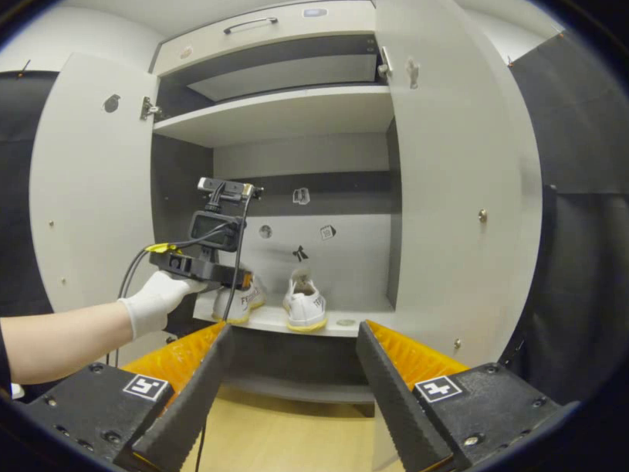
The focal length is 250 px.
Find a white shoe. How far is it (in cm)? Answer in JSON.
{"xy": [303, 303], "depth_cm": 37.8}
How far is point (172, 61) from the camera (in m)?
0.387
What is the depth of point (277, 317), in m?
0.461
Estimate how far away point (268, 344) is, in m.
0.631
